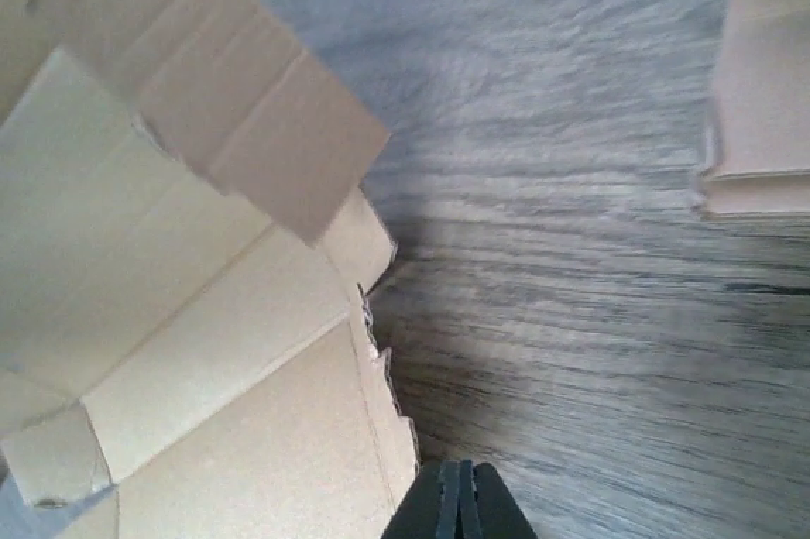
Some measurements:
Input: Does the box located at (195, 246) lie closer than 4 inches to the tips of the claw? Answer yes or no.
Output: no
